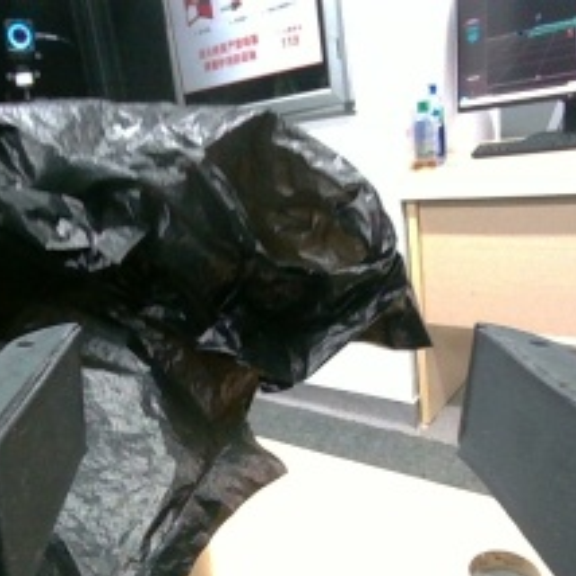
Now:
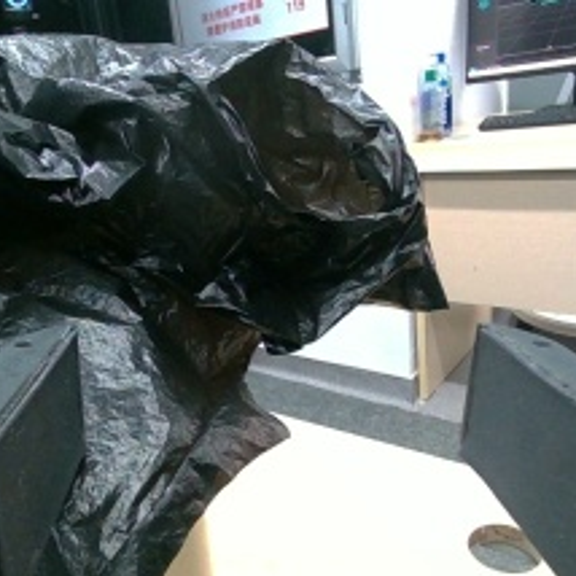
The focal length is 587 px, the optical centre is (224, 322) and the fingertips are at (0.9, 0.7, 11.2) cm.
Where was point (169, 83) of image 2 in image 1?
[167, 159]
